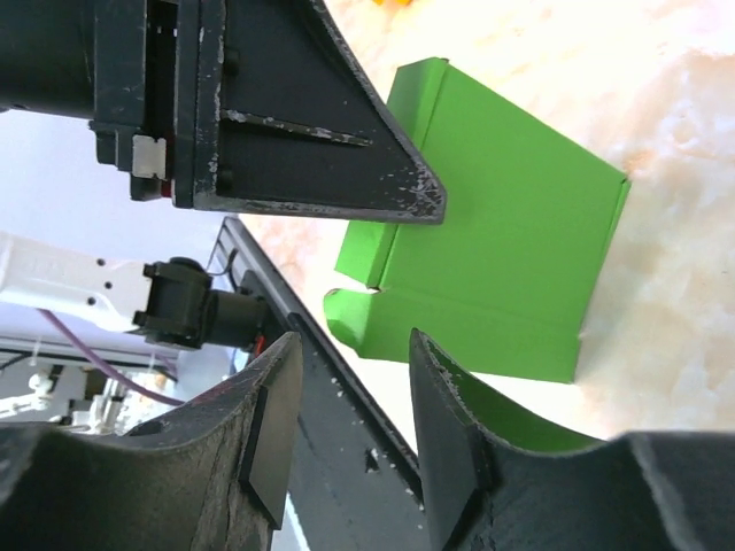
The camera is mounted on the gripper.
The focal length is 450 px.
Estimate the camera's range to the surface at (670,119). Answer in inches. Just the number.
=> 8
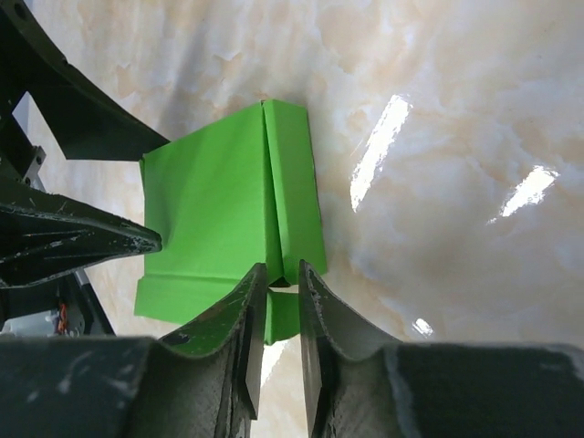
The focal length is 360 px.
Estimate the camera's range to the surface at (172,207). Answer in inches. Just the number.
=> 8
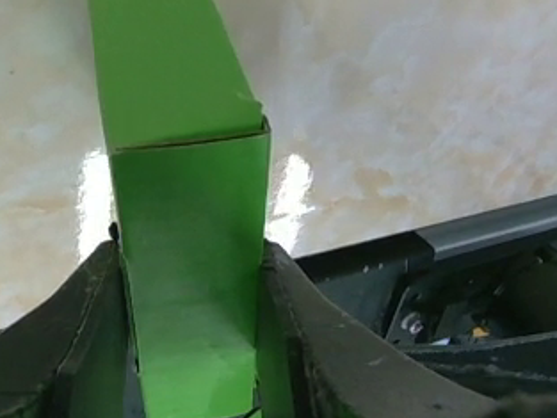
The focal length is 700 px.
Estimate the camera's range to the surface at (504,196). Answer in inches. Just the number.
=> 17
